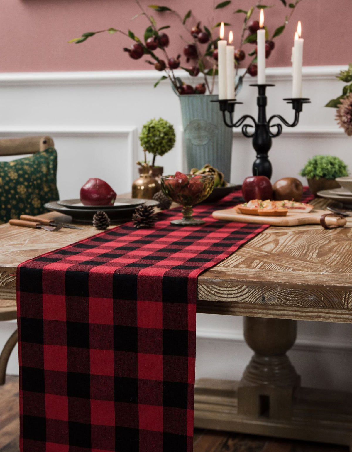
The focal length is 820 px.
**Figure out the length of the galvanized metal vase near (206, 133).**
close to 0.3m

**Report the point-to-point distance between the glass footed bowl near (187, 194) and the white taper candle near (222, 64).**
That's roughly 0.5m.

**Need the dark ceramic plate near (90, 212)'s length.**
Estimated 0.3m.

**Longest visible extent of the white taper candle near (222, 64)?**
It's about 0.2m long.

